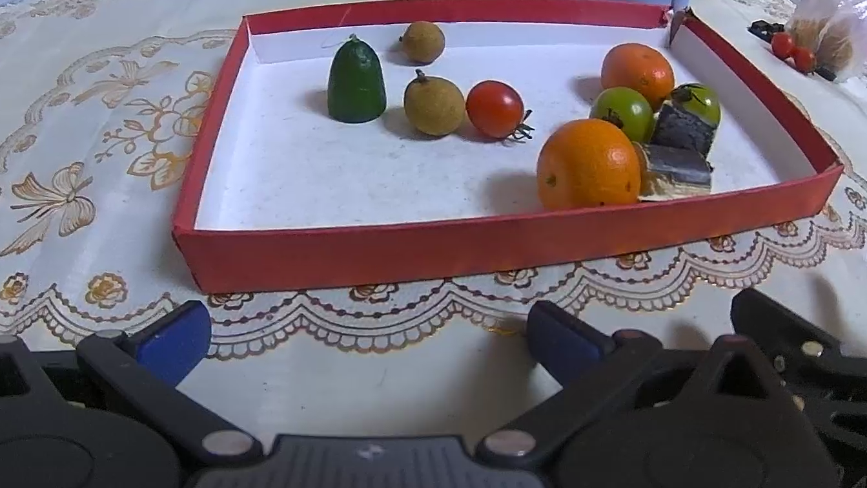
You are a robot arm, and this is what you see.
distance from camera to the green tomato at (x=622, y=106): 8 in.
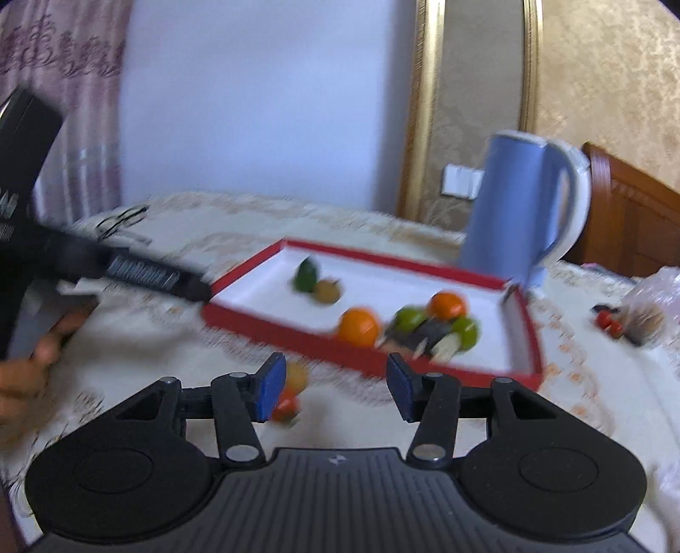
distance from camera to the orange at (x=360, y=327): 10 in.
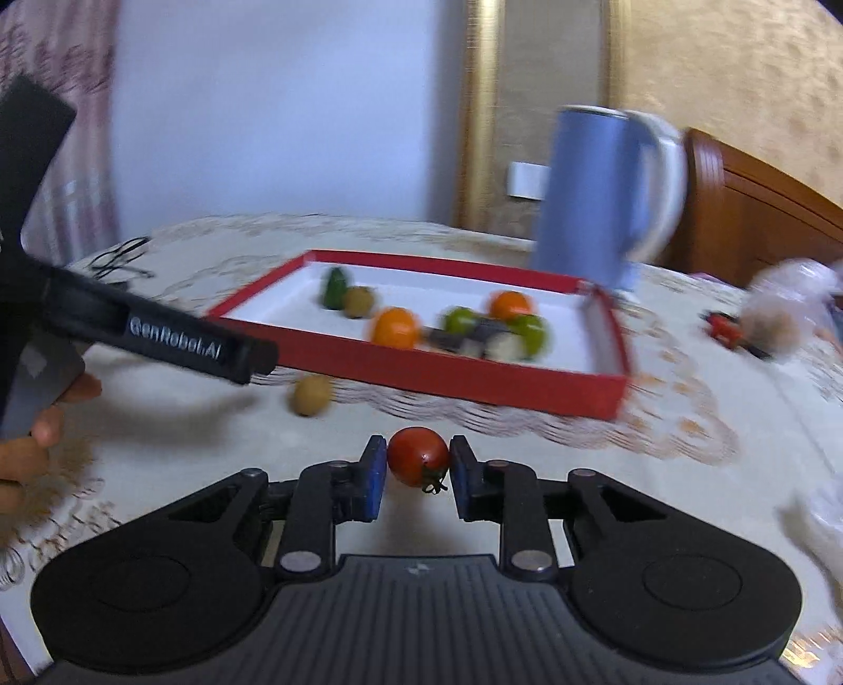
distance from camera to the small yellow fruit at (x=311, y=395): 9 in.
